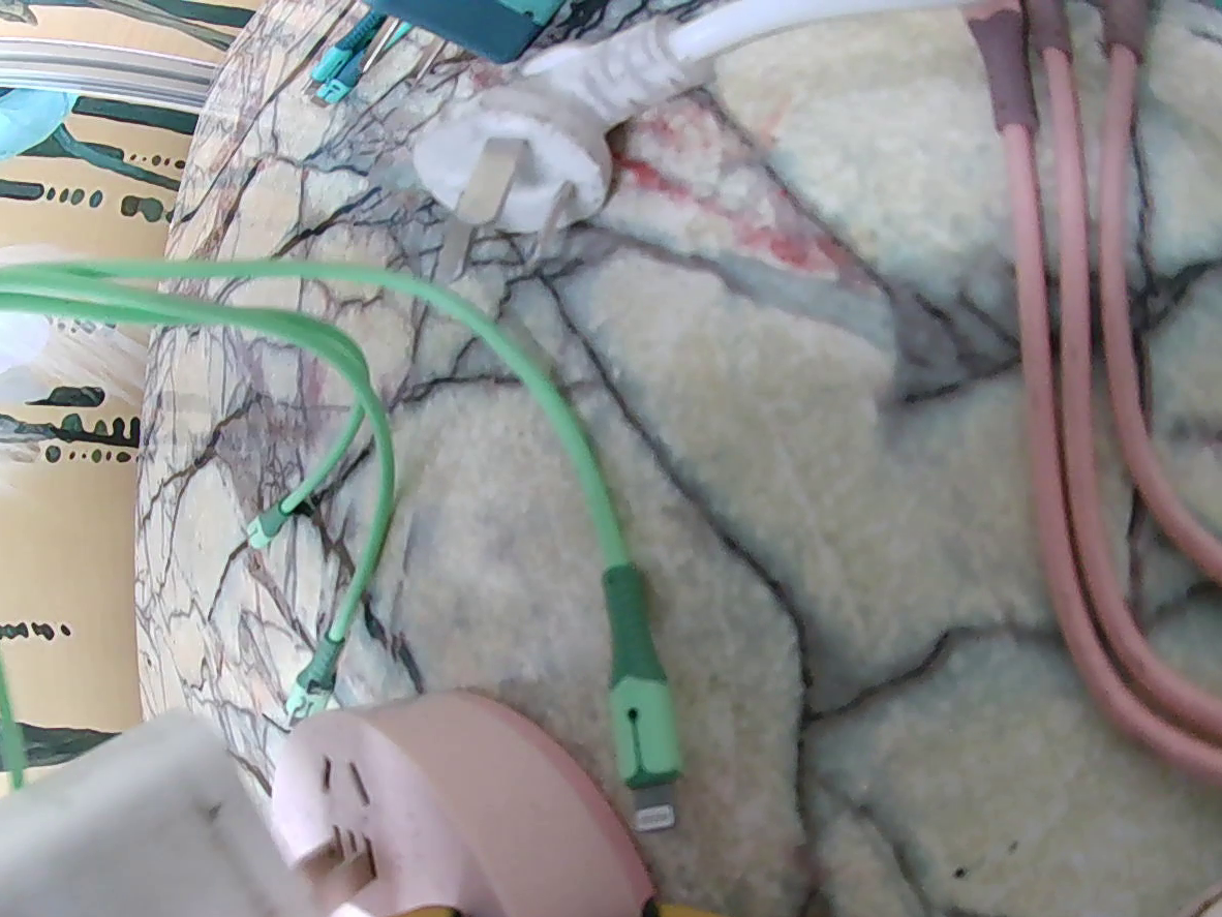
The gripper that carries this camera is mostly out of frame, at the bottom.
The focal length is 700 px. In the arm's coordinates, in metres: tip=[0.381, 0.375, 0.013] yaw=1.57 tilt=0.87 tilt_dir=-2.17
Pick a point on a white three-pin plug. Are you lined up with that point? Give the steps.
White three-pin plug: pixel (517, 172)
Where the gripper would land, going straight down: (578, 881)
Offset right in the picture: about -0.011 m
Offset up in the picture: about 0.103 m
Picture right, in the arm's axes = (cos(yaw), sin(yaw)) = (cos(1.57), sin(1.57)) = (0.001, 1.000)
Picture up, in the arm's axes = (-sin(yaw), cos(yaw)) = (-1.000, 0.001)
Move = offset right * picture right + offset up * picture up = -0.011 * (0.001, 1.000) + 0.103 * (-1.000, 0.001) = (-0.103, -0.011) m
Target = tip + move = (0.381, 0.375) + (-0.103, -0.011) = (0.278, 0.364) m
Length of the move = sqrt((-0.103)^2 + (-0.011)^2) = 0.104 m
Lined up (within 0.02 m)? 0.104 >= 0.02, so no
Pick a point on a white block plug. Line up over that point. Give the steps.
White block plug: pixel (79, 858)
Where the gripper would land, going straight down: (578, 881)
Offset right in the picture: about -0.035 m
Offset up in the picture: about 0.005 m
Picture right, in the arm's axes = (cos(yaw), sin(yaw)) = (cos(1.57), sin(1.57)) = (0.001, 1.000)
Picture up, in the arm's axes = (-sin(yaw), cos(yaw)) = (-1.000, 0.001)
Move = offset right * picture right + offset up * picture up = -0.035 * (0.001, 1.000) + 0.005 * (-1.000, 0.001) = (-0.005, -0.035) m
Target = tip + move = (0.381, 0.375) + (-0.005, -0.035) = (0.376, 0.340) m
Length of the move = sqrt((-0.005)^2 + (-0.035)^2) = 0.035 m
Lined up before the move (within 0.02 m)? 0.035 >= 0.02, so no
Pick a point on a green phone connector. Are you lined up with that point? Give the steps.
Green phone connector: pixel (641, 712)
Where the gripper would land, going straight down: (578, 881)
Offset right in the picture: about 0.001 m
Offset up in the picture: about 0.024 m
Picture right, in the arm's axes = (cos(yaw), sin(yaw)) = (cos(1.57), sin(1.57)) = (0.001, 1.000)
Picture up, in the arm's axes = (-sin(yaw), cos(yaw)) = (-1.000, 0.001)
Move = offset right * picture right + offset up * picture up = 0.001 * (0.001, 1.000) + 0.024 * (-1.000, 0.001) = (-0.024, 0.001) m
Target = tip + move = (0.381, 0.375) + (-0.024, 0.001) = (0.357, 0.376) m
Length of the move = sqrt((-0.024)^2 + 0.001^2) = 0.024 m
Lined up (within 0.02 m)? 0.024 >= 0.02, so no
